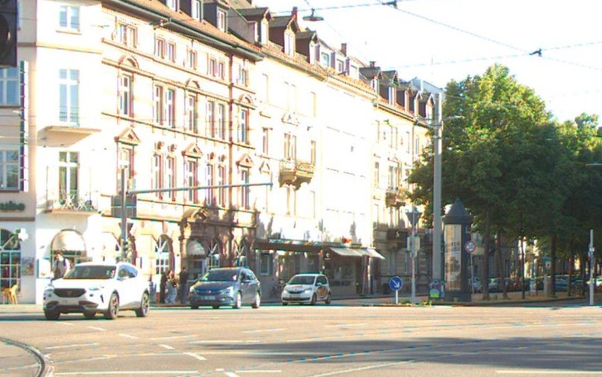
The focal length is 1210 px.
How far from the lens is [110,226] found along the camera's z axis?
2422 inches

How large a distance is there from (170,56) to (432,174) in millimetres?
15971

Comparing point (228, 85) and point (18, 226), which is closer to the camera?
point (18, 226)

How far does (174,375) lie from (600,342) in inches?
372

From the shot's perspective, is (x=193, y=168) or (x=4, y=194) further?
(x=193, y=168)

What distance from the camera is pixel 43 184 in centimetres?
5914

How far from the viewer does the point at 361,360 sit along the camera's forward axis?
18035 millimetres

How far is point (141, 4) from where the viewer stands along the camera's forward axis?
6396 cm

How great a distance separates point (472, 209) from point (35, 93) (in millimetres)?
26810

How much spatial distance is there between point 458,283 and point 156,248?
53.4 feet

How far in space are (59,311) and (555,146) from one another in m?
42.4

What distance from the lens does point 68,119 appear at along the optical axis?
59980mm

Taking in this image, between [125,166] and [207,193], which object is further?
[207,193]

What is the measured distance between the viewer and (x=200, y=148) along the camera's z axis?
70.7 meters

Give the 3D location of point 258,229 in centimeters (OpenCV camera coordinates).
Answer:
(-267, 249, 7739)

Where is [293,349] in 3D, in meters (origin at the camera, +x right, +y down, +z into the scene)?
(-0.12, 2.57, 20.26)

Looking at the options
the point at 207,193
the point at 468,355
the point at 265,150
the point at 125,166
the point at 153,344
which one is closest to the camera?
the point at 468,355

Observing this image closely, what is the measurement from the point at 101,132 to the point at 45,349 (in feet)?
130

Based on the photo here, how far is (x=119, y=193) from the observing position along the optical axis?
59.3 m

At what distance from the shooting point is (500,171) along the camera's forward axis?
6632 cm

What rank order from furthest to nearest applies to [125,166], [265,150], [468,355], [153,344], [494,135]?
[265,150] > [494,135] > [125,166] > [153,344] > [468,355]

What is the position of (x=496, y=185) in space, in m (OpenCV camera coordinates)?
(11.05, -0.17, 67.95)

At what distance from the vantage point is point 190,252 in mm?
69201
